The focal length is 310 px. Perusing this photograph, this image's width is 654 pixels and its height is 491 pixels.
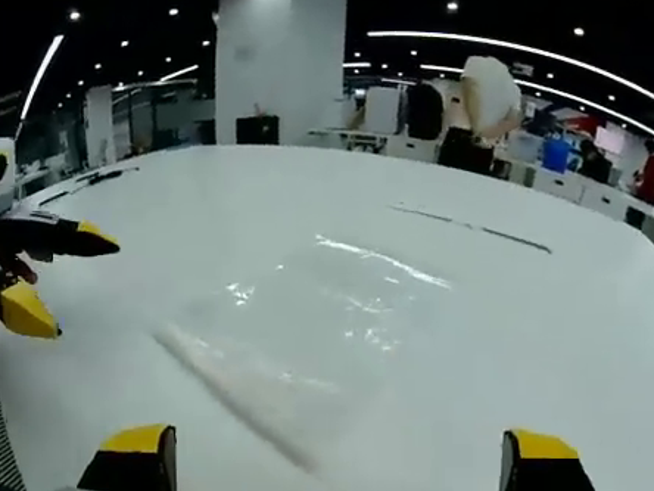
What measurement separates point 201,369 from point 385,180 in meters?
0.633

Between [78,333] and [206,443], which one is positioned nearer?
[206,443]

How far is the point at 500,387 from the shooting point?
177mm

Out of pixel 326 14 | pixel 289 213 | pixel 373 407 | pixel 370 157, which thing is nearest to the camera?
pixel 373 407

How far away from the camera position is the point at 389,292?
0.940 feet

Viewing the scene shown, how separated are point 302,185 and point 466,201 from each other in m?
0.351

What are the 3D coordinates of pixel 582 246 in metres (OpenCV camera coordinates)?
(0.472, -0.013, 0.433)

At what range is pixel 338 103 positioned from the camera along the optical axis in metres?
2.434

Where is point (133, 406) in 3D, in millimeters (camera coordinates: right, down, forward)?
(-129, 101, 155)

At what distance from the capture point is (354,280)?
30.5cm

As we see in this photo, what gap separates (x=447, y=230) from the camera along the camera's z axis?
44.1 cm

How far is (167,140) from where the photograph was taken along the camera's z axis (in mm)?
4411

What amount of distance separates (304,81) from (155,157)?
1562mm

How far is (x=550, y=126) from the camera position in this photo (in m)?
3.690

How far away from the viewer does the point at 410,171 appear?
2.807 ft

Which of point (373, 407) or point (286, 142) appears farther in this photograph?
point (286, 142)

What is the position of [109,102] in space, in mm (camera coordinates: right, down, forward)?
(-3762, -2613, 4023)

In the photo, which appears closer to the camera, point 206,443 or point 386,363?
point 206,443

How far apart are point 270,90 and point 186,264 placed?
2369 mm

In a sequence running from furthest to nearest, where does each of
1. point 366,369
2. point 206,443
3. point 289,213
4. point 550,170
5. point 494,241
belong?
point 550,170 → point 289,213 → point 494,241 → point 366,369 → point 206,443

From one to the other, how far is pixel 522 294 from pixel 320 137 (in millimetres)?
2482

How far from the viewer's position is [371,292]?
11.25 inches

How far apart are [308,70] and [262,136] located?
0.713 m
